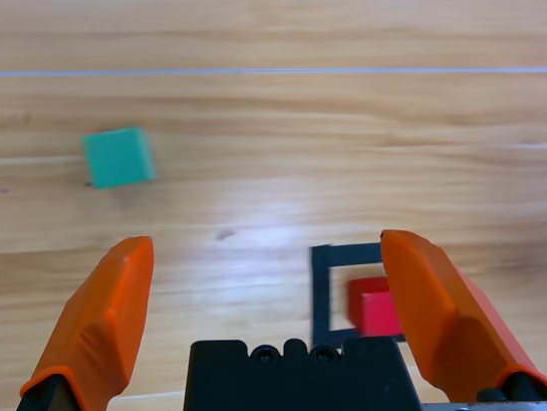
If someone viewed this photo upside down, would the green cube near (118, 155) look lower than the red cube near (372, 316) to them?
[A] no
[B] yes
[B]
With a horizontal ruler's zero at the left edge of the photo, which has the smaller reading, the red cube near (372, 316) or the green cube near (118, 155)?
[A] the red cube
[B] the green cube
[B]
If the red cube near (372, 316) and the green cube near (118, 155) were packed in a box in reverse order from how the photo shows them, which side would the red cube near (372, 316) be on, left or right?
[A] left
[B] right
[A]
